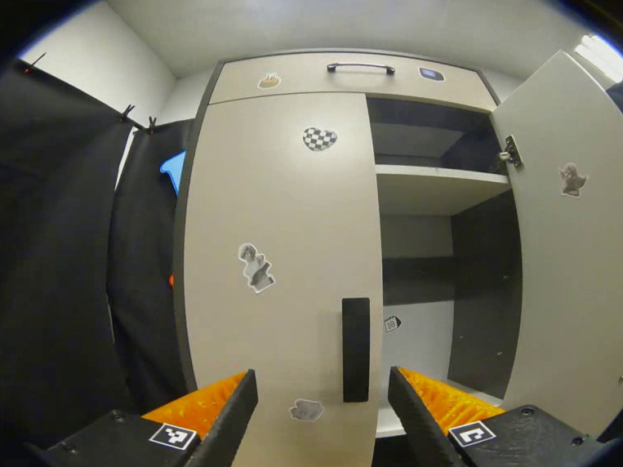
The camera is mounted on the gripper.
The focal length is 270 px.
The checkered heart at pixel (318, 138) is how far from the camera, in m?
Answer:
0.325 m.
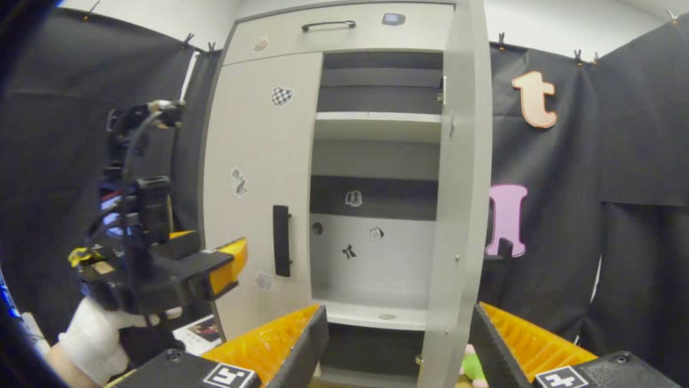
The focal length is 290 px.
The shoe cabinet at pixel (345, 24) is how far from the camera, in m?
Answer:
0.489 m.
